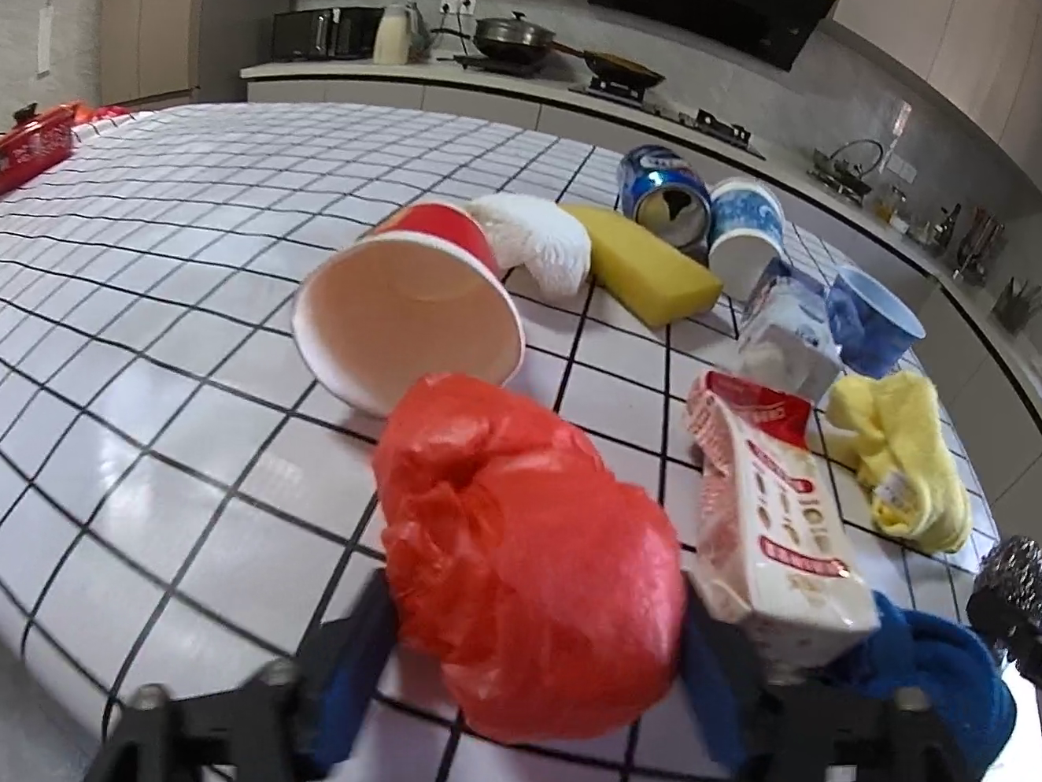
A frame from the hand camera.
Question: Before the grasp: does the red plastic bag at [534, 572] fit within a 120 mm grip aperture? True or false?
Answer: True

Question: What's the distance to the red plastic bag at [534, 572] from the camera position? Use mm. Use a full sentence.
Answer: The red plastic bag at [534, 572] has a depth from the camera of 88 mm.

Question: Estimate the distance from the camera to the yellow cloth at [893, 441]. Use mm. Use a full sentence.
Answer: In camera coordinates, the yellow cloth at [893, 441] has a depth of 167 mm.

